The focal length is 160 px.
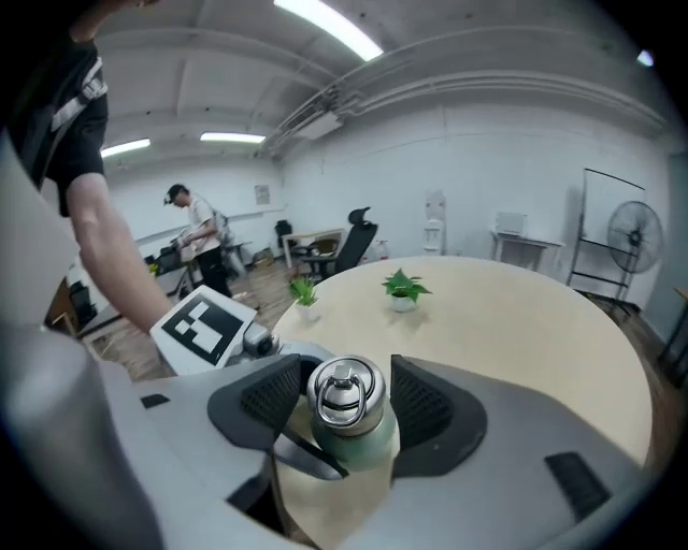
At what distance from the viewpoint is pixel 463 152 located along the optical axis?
1.616 metres

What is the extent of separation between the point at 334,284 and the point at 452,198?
7.782 feet

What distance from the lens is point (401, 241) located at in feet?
8.810

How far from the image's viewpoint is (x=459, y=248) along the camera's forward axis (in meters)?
2.128

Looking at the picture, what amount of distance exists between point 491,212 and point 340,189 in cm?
270.0

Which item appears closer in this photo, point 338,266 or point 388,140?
point 338,266

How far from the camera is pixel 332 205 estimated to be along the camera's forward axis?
336.4 centimetres

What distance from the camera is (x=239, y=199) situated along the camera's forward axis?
343.7cm

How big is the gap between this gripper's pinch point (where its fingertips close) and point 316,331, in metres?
0.267

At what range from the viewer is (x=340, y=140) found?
2712mm

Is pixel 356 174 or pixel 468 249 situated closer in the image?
pixel 468 249

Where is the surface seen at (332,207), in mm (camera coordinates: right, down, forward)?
(-286, -1495, 3386)

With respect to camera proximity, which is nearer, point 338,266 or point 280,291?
point 338,266

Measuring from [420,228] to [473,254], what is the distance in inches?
35.24

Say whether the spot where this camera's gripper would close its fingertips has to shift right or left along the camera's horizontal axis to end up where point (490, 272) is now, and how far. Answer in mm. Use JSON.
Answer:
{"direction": "right", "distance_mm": 596}

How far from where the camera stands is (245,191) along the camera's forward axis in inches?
138.17

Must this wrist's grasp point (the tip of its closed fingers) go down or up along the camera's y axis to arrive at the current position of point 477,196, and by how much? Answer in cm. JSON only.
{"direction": "up", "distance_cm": 115.1}

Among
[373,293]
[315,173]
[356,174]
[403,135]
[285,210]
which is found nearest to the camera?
[373,293]

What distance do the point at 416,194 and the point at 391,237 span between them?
0.833 m

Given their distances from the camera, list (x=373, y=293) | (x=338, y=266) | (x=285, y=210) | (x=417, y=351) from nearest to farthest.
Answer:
(x=417, y=351)
(x=373, y=293)
(x=338, y=266)
(x=285, y=210)

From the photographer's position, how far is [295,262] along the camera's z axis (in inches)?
154.80

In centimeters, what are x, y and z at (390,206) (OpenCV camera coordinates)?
(76.6, -118.5, 259.4)

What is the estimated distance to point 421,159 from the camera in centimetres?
201.2

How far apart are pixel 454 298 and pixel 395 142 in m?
2.879

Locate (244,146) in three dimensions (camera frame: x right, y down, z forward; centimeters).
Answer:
(-236.6, -303.6, 283.3)

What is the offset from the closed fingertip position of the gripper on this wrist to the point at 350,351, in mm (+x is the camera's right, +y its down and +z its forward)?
(17, 90, 184)

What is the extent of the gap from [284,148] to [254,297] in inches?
153.29
